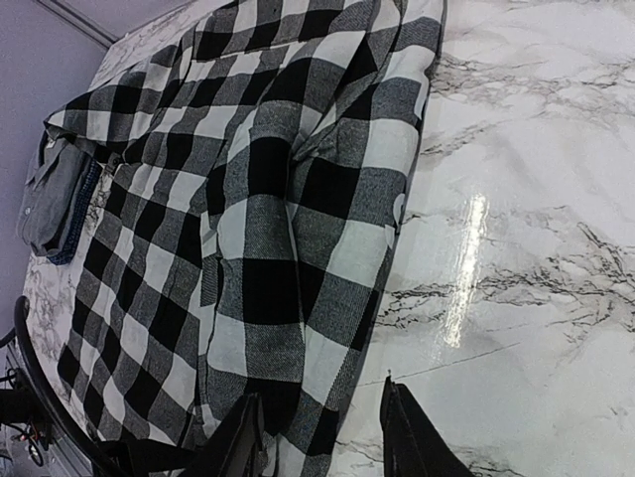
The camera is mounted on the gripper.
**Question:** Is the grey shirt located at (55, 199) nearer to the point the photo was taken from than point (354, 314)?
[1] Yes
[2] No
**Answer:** [2] No

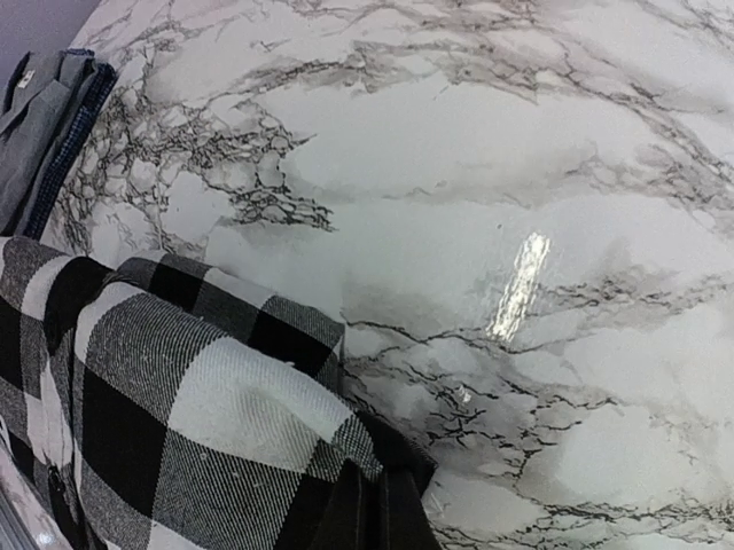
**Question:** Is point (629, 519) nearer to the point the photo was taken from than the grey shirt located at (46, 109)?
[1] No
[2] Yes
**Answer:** [2] Yes

